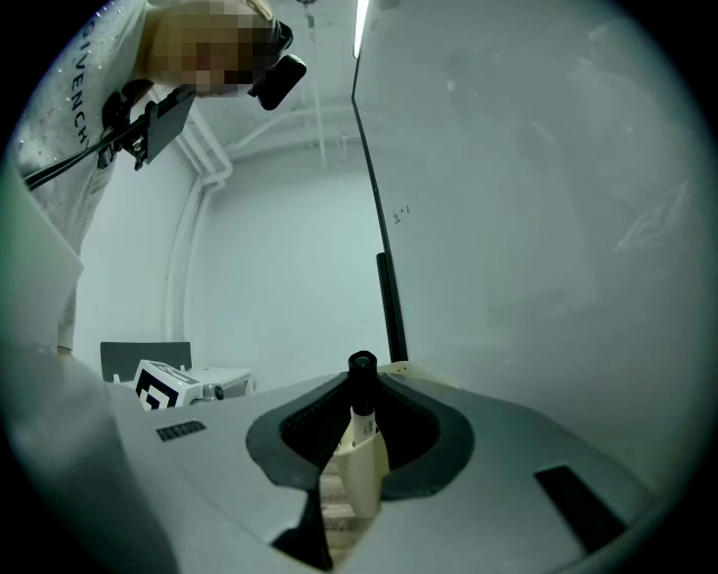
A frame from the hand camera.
pixel (258, 307) camera distance: 4.6 feet
pixel (257, 186) distance to camera: 5.3 feet
pixel (287, 204) depth estimate: 5.2 feet
